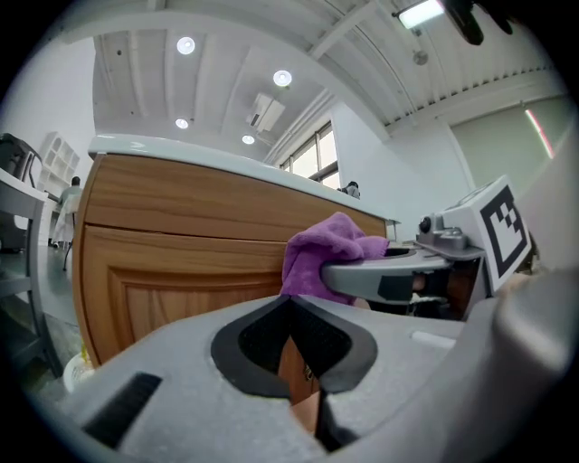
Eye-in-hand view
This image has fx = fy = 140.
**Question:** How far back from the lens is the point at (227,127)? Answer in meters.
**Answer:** Maybe 4.192 meters.

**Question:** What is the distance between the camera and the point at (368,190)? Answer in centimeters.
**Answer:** Approximately 230.1 centimeters.

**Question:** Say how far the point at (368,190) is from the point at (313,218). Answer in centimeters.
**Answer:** Estimated: 265.7 centimeters.

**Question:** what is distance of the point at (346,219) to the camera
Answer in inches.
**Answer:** Estimated at 4.8 inches.

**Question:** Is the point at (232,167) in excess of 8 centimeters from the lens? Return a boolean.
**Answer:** true

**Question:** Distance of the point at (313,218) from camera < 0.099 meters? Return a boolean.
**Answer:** false

